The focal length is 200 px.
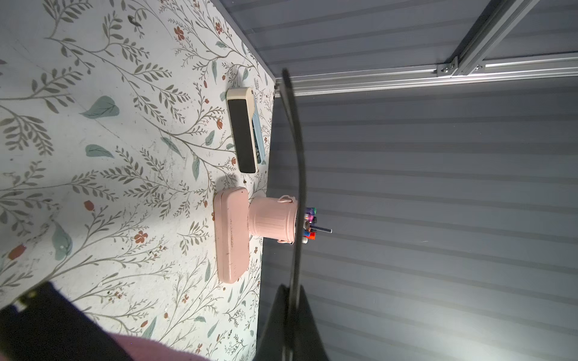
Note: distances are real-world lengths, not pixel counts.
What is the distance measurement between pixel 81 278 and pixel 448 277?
0.646 m

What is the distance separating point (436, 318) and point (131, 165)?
663mm

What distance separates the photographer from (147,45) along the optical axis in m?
0.230

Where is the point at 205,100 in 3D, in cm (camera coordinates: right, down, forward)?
(-13.1, -11.9, 32.0)

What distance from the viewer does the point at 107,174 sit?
202 mm

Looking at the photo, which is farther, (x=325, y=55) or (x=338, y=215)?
(x=338, y=215)

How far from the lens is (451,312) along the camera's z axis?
46.7 cm

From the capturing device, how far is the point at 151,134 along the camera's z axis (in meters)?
0.242

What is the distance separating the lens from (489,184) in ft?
1.502

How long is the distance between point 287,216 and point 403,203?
0.303 metres

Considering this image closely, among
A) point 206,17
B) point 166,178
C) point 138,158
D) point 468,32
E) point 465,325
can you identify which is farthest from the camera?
point 465,325

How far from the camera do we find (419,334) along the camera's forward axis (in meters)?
0.485

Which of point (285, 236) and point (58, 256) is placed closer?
point (58, 256)

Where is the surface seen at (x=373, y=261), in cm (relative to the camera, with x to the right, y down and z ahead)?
(22.1, 19.6, 52.5)

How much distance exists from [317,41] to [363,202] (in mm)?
377

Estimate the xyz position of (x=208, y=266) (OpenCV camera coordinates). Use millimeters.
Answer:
(-140, 141, 354)

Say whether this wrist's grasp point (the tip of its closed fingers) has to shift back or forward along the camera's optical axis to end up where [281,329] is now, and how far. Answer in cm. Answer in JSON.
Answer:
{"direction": "back", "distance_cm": 2.7}

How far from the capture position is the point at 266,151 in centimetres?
54.4

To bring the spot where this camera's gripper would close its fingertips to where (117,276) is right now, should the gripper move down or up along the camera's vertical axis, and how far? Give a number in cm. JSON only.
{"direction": "down", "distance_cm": 4.6}

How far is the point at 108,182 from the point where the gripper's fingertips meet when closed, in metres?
0.216

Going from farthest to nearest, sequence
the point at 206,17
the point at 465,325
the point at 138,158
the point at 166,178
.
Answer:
the point at 465,325, the point at 206,17, the point at 166,178, the point at 138,158

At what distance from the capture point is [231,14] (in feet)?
1.283

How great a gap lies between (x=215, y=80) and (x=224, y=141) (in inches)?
3.81

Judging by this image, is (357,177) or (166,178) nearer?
(166,178)

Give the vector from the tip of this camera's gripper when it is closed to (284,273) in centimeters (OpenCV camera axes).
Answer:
(-1.2, 20.6, 50.1)

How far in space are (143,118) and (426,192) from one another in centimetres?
57.7

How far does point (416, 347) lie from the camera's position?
0.486m
